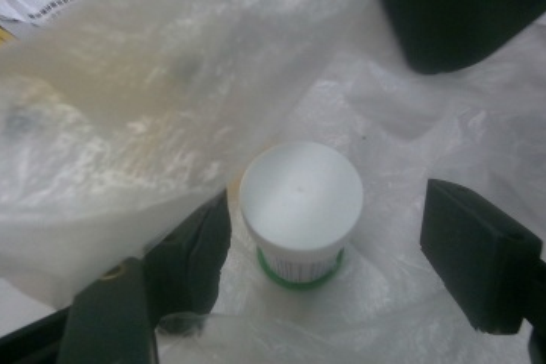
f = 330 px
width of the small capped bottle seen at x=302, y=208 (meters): 0.042
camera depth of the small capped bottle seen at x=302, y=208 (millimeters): 106
